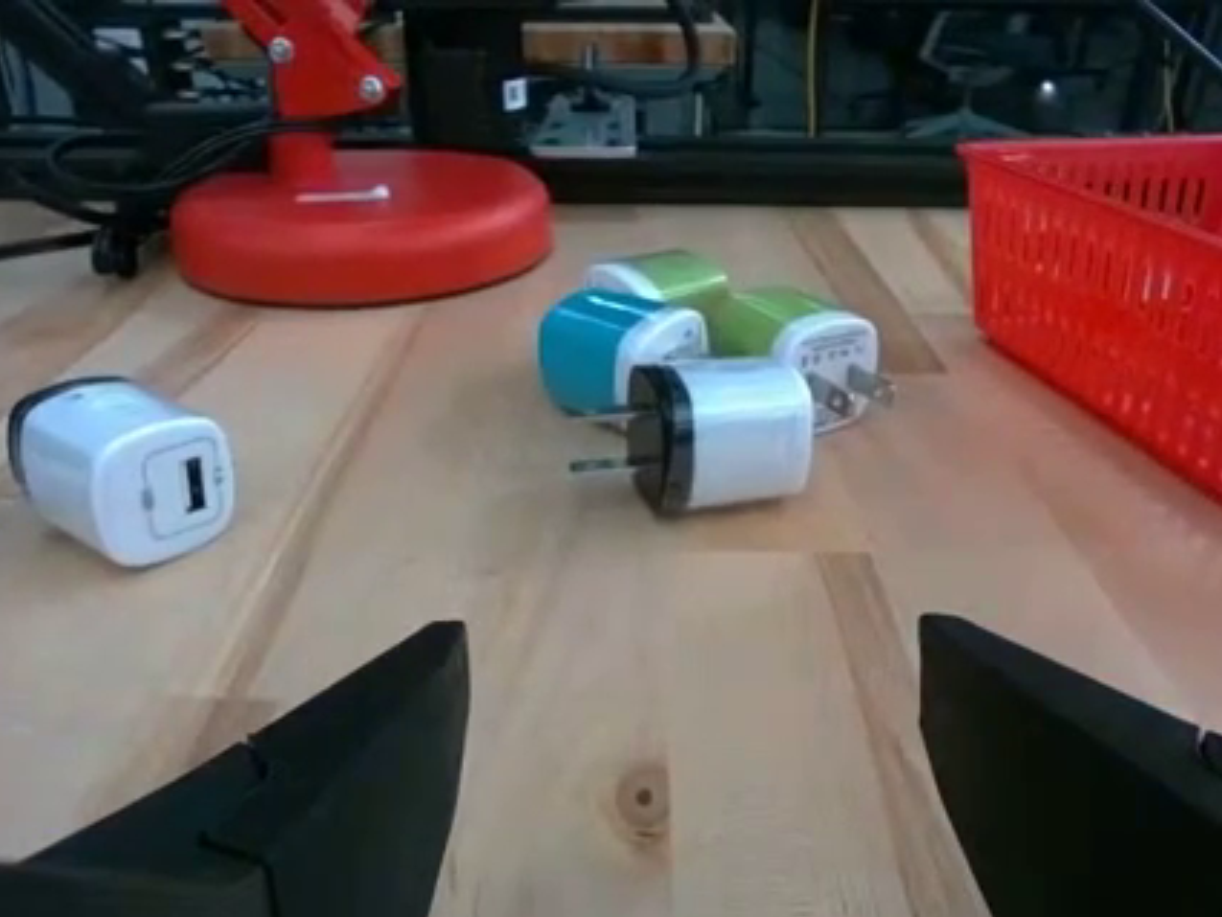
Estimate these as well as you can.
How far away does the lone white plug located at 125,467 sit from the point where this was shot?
approx. 17.7 centimetres

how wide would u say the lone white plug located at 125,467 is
approx. 3.3 centimetres

